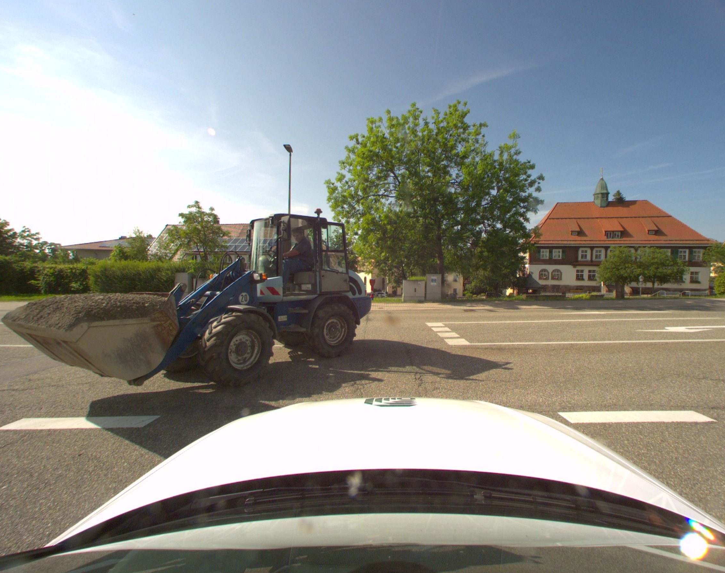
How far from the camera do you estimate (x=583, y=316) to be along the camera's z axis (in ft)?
35.0

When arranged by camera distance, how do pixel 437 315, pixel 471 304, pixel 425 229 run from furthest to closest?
pixel 425 229 → pixel 471 304 → pixel 437 315

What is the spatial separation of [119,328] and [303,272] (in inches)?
128

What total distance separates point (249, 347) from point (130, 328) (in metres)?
1.70

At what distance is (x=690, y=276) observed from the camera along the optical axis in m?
47.2

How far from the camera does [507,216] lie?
705 inches

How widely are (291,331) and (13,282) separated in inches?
1168

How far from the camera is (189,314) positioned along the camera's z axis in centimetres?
414

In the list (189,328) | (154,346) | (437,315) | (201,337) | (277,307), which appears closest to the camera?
(154,346)

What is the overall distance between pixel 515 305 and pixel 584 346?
25.9 ft

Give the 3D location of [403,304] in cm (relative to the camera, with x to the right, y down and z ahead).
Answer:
(200, 86, 1484)

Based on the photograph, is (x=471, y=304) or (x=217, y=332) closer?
(x=217, y=332)

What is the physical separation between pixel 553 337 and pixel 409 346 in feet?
12.1

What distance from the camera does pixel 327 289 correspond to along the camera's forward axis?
6092mm

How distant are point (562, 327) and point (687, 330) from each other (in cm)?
338

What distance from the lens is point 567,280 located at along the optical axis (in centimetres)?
5311

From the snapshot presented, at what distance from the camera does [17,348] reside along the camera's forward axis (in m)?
7.54

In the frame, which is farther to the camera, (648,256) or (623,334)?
(648,256)

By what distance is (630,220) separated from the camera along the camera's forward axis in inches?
2045

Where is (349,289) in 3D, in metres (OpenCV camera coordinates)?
(-0.24, 0.06, 6.30)

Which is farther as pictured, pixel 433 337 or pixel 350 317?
pixel 433 337

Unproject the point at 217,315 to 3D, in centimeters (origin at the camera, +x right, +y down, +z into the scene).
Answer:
(-216, 42, 487)

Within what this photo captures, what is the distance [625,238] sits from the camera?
50.2m
